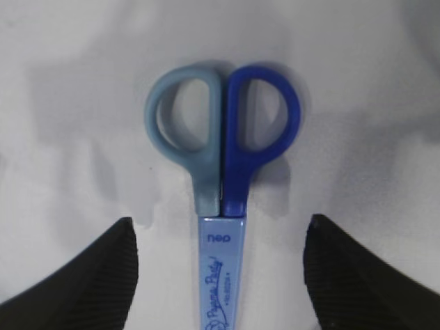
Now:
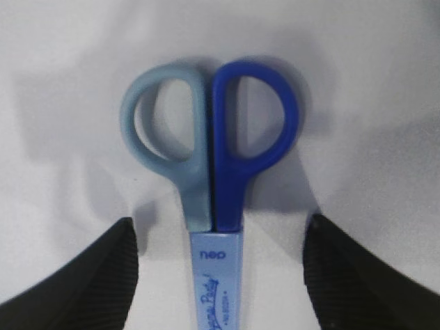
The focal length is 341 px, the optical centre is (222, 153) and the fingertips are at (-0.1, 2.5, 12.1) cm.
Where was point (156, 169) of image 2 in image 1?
[172, 158]
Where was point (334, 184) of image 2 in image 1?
[327, 177]
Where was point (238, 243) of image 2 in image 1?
[242, 227]
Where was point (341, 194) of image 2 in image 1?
[333, 186]
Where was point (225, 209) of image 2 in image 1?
[232, 196]
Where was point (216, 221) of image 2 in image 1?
[224, 207]
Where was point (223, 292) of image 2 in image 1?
[226, 273]
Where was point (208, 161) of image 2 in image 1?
[220, 153]
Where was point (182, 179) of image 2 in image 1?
[195, 168]
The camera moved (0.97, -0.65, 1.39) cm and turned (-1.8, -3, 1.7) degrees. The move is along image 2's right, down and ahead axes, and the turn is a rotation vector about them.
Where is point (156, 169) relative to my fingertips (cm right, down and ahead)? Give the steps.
Match in image 1: (172, 158)
Lens distortion: small
Corrected for the turn = (172, 158) rotated by (1.8, 3, -1.7) degrees = (190, 148)
Disparity in x = 190 − 156 = 34 px
Pixels from centre = 190 − 222 = -32 px
Depth = (focal length × move right − pixels from centre × move ahead) / disparity = (341 × 0.97 − (-32) × 1.39) / 34 = (330.77 − (-44.48)) / 34 = 375.25 / 34 = 11.0 cm
Right of the camera = (x − centre x) × depth / focal length = (156 − 222) × 11.0 / 341 = -2.1 cm
Down from the camera = (y − centre y) × depth / focal length = (169 − 153) × 11.0 / 341 = 0.5 cm
From the fingertips = (right, down, depth) − fingertips = (-2.1, 0.5, 11.0) − (-0.1, 2.5, 12.1) = (-2.0, -2.0, -1.1) cm
Between the fingers? no
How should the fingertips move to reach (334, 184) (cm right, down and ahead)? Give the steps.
Match in image 1: (327, 177)
Lens distortion: small
Corrected for the turn = (327, 177) rotated by (1.8, 3, -1.7) degrees = (347, 163)
Disparity in y = 163 − 184 = -21 px
Pixels from centre = 163 − 153 = 10 px
Depth = (focal length × move down − pixels from centre × move ahead) / disparity = (341 × (-0.65) − 10 × 1.39) / (-21) = (-221.65 − 13.9) / (-21) = -235.55 / (-21) = 11.2 cm
Right of the camera = (x − centre x) × depth / focal length = (334 − 222) × 11.2 / 341 = 3.7 cm
Down from the camera = (y − centre y) × depth / focal length = (184 − 153) × 11.2 / 341 = 1.0 cm
From the fingertips = (right, down, depth) − fingertips = (3.7, 1.0, 11.2) − (-0.1, 2.5, 12.1) = (3.8, -1.5, -0.9) cm
Between the fingers? maybe
